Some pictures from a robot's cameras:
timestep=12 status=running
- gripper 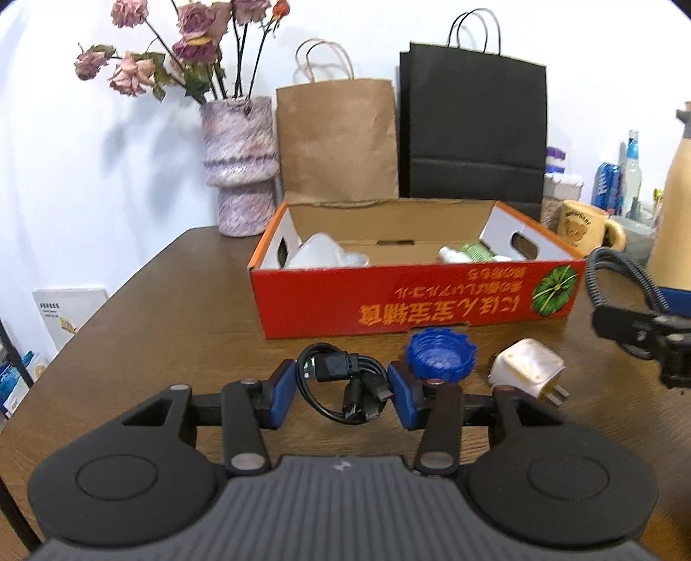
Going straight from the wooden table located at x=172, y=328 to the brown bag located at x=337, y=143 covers 15.5 inches.
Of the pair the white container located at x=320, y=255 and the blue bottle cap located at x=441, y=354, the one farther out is the white container.
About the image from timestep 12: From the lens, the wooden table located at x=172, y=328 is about 12.0 inches away.
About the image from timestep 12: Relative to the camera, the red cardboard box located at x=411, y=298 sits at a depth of 10.6 inches.
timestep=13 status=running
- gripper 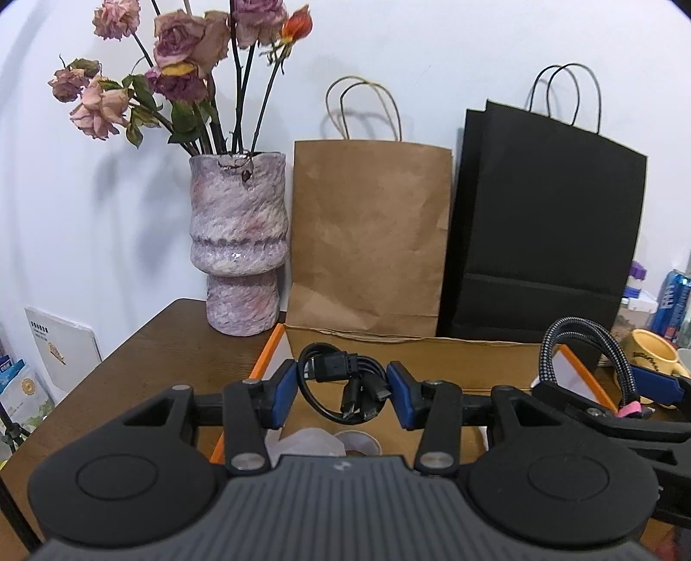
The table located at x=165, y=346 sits 15.2 inches from the camera.
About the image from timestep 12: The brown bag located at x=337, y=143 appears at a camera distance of 20.1 inches.
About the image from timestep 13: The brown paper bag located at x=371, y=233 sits 15.6 inches from the camera.
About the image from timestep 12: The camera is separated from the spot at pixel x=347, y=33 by 18.3 inches.
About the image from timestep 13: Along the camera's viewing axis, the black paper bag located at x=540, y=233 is 12.7 inches out.
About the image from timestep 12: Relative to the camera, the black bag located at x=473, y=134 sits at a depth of 17.9 inches.
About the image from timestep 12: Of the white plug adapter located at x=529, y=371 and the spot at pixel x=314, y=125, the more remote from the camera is the spot at pixel x=314, y=125.
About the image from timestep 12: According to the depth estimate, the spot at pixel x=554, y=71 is 18.3 inches from the camera.
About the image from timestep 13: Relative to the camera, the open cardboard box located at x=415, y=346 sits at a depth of 13.0 inches.
